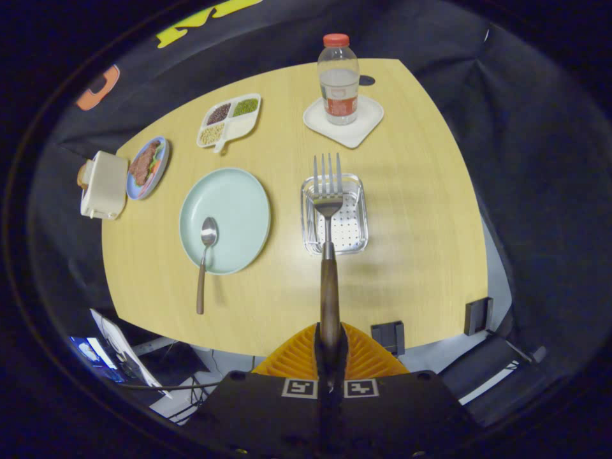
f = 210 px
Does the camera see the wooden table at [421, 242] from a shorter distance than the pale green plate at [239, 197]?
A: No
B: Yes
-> B: Yes
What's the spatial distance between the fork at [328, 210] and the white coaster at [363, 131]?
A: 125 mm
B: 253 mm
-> B: 253 mm
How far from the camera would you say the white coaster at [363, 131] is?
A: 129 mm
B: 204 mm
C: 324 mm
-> C: 324 mm
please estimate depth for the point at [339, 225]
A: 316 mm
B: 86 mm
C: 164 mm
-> A: 316 mm
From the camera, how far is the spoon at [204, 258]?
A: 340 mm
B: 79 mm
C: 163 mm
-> A: 340 mm
